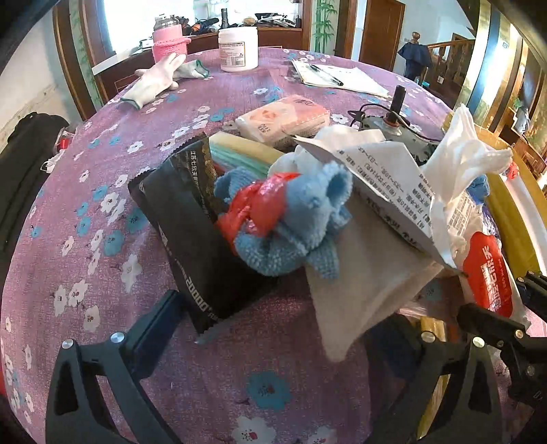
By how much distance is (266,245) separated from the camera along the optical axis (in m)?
0.072

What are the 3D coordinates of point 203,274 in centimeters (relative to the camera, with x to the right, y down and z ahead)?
(-3.2, 2.0, 9.1)

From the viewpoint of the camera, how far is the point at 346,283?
77mm

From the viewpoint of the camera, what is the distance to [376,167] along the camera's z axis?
0.077 metres

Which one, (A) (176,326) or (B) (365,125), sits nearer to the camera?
(A) (176,326)

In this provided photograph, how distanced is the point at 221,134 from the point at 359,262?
0.511 feet

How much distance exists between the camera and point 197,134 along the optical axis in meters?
0.201

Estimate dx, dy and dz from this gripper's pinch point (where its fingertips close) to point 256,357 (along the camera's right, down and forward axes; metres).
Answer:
(-0.008, 0.030, -0.038)

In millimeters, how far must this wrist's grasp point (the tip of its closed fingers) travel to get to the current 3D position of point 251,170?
79

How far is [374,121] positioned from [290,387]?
0.174 metres

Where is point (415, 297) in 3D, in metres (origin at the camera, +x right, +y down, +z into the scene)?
(0.092, 0.043, 0.108)

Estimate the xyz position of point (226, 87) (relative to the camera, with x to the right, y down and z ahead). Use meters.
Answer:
(-0.079, -0.242, 0.290)

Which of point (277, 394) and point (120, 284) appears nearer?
point (277, 394)

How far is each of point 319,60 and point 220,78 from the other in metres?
0.290

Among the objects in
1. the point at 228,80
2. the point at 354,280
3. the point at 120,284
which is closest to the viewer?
the point at 354,280

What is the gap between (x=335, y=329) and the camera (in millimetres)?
76

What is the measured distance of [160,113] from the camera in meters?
0.246

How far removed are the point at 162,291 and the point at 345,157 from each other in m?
0.121

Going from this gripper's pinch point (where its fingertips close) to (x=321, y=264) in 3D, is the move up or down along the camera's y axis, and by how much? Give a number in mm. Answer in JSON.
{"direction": "up", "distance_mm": 23}

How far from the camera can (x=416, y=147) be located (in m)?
0.110

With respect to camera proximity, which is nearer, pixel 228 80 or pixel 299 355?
pixel 299 355

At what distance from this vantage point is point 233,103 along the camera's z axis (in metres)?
0.246

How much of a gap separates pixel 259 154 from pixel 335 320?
124mm

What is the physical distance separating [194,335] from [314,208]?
0.300 feet

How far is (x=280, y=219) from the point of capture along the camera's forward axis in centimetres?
6.9

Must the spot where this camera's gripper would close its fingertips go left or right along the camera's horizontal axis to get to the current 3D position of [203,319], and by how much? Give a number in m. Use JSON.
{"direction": "left", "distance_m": 0.034}

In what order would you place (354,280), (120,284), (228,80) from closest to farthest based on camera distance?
(354,280) → (120,284) → (228,80)
